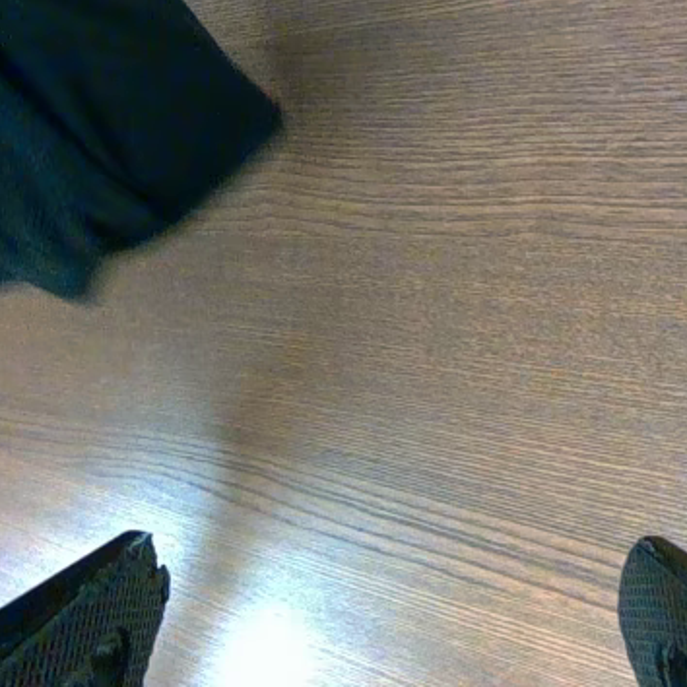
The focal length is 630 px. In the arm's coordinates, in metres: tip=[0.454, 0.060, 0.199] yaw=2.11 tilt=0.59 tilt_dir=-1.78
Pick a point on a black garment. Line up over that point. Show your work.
Black garment: at (35, 117)
Going straight down, the gripper lands at: (598, 400)
Offset right in the picture ≈ -0.167 m
Offset up in the picture ≈ 0.106 m
Picture right, in the arm's axes = (cos(yaw), sin(yaw)) = (cos(2.11), sin(2.11)) = (-0.513, 0.858)
Picture up, in the arm's axes = (-sin(yaw), cos(yaw)) = (-0.858, -0.513)
Move = offset right × picture right + offset up × picture up = -0.167 × (-0.513, 0.858) + 0.106 × (-0.858, -0.513) = (-0.005, -0.198) m
Goal = tip + move = (0.454, 0.060) + (-0.005, -0.198) = (0.449, -0.138) m
Length of the move = √((-0.005)² + (-0.198)²) = 0.198 m
Lined up to begin with (within 0.02 m)? 0.198 ≥ 0.02, so no
